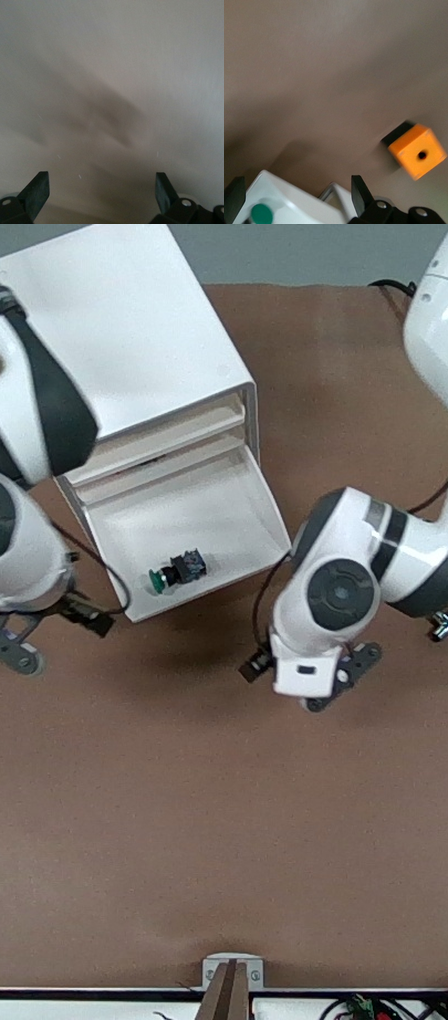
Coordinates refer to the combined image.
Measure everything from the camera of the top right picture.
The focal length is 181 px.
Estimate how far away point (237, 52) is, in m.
0.311
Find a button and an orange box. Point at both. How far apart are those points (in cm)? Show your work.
Button: pixel (262, 213), depth ≈ 27.5 cm
Orange box: pixel (417, 152), depth ≈ 33.4 cm
Offset across the image ≈ 28.6 cm
Depth offset = 33.4 - 27.5 = 5.9 cm
Total distance = √(offset across the image² + depth offset²) = √(28.6² + 5.9²) = 29.2 cm
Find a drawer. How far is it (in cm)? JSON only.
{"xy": [289, 200], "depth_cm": 27.5}
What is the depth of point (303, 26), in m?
0.314
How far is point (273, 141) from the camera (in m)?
0.359
